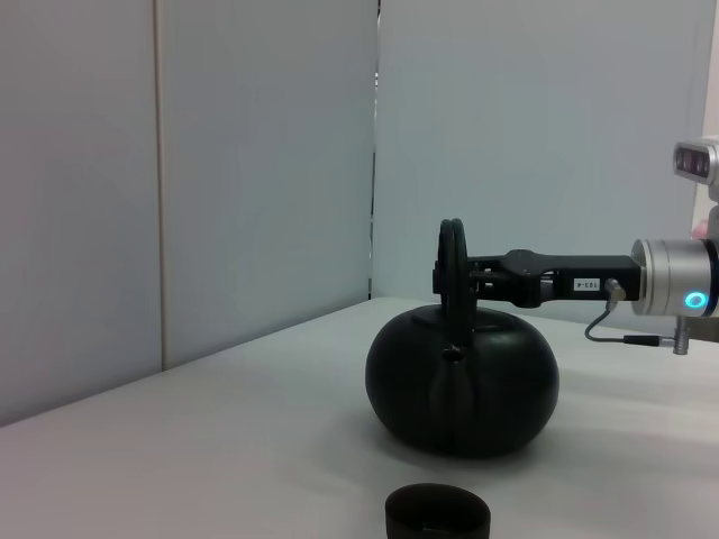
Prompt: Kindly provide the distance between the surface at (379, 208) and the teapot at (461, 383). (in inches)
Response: 21.9 in.

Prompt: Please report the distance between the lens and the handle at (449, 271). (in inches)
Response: 17.3 in.

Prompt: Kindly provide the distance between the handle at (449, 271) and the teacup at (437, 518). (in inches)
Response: 6.0 in.

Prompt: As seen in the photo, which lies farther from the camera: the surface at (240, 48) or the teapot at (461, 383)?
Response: The surface at (240, 48).

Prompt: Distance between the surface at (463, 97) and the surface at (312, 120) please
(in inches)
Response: 8.1 in.

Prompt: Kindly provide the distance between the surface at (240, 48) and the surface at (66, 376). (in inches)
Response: 13.8 in.

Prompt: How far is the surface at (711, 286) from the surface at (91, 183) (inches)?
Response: 17.8 in.

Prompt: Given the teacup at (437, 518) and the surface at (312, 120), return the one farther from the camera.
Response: The surface at (312, 120).

